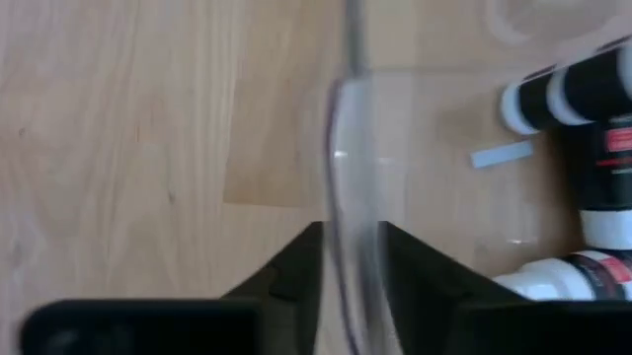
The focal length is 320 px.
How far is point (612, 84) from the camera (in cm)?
13.3
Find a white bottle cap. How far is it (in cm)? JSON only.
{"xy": [606, 225], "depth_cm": 16.4}
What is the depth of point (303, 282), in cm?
6.4
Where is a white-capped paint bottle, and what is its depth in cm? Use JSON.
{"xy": [587, 276], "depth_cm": 15.5}
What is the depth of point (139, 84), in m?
0.143
